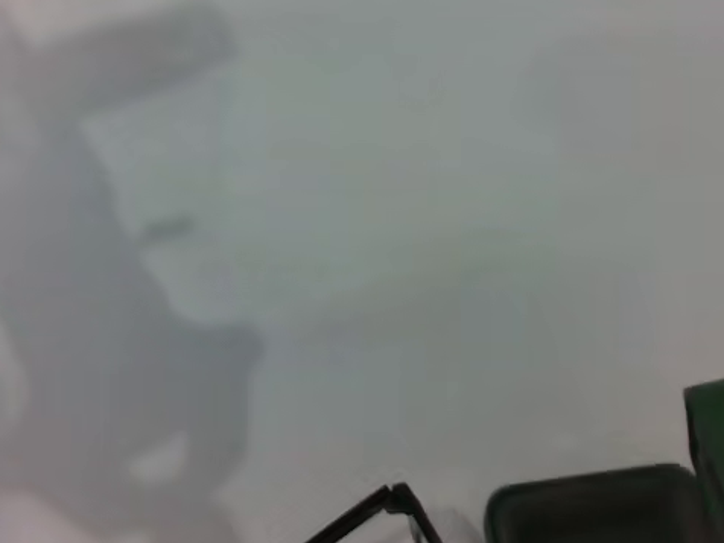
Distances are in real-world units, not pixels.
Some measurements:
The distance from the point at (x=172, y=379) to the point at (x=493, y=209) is 0.13 m.
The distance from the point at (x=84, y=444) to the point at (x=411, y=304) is 0.12 m.
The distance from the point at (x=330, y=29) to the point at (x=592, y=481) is 0.22 m.
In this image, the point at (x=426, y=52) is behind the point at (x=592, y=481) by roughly 0.10 m.
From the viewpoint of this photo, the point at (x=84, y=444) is 0.30 m away.
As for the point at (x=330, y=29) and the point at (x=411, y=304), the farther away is the point at (x=330, y=29).
